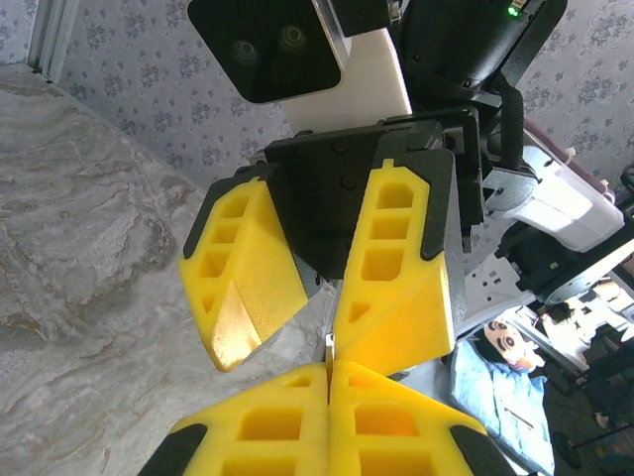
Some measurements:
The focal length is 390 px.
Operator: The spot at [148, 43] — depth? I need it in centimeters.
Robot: 72 centimeters
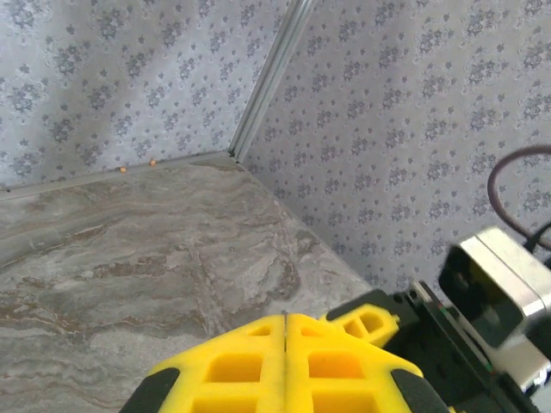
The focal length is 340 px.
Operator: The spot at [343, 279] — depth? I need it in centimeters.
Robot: 78 centimeters
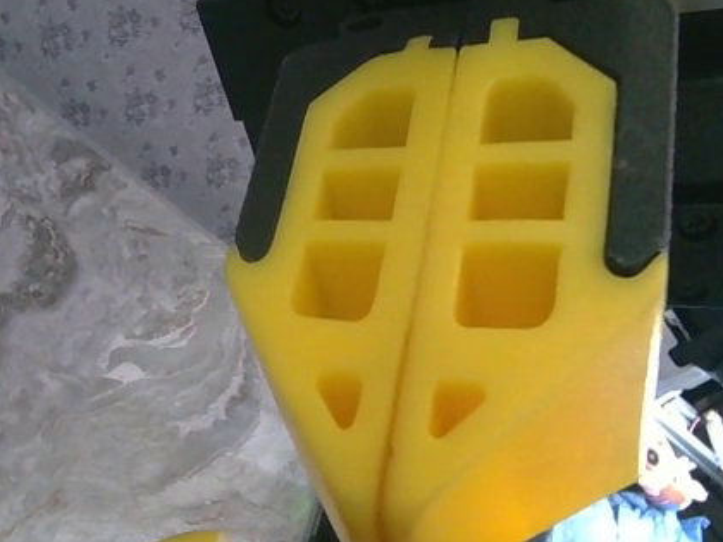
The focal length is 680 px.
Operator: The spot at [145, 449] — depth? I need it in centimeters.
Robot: 52 centimeters
